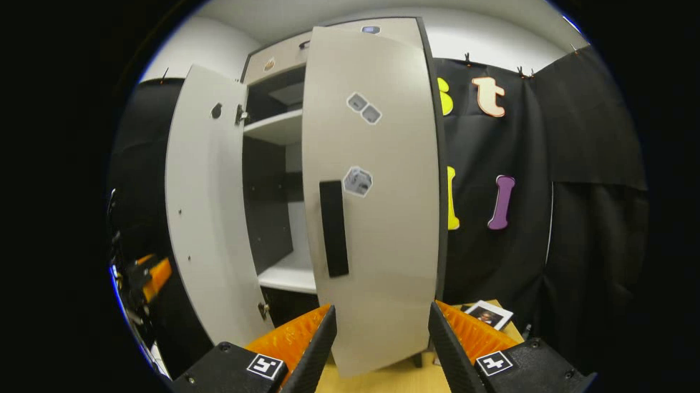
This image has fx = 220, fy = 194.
Looking at this photo, what's the depth of the spot at pixel (464,269)? Use a full sentence.
The picture puts the spot at pixel (464,269) at a depth of 910 mm.
How far do you reckon the spot at pixel (483,364) is from the book at (486,314)? Use a full sentence.
Measured in 3D, the distance from the spot at pixel (483,364) to the book at (486,314) is 651 mm.
The book at (486,314): less than 1000 mm from camera? Reply YES or NO.
YES
Is the spot at pixel (511,213) further away from the camera than the spot at pixel (520,351)? Reply YES or NO.
YES
If I'm looking through this camera, how far away is the spot at pixel (483,364)? Use a full sentence.
The estimated depth of the spot at pixel (483,364) from the camera is 46 mm.
I'd like the distance from the camera to the spot at pixel (431,215). Use a full sentence.
Along the camera's viewing axis, the spot at pixel (431,215) is 380 mm out.
Where along the depth axis is the spot at pixel (443,227), counting from the camera? Use a full sentence.
Measured from the camera, the spot at pixel (443,227) is 395 mm away.
What's the range from the camera to the spot at pixel (485,101)? Use a full sentence.
The range from the camera to the spot at pixel (485,101) is 821 mm.
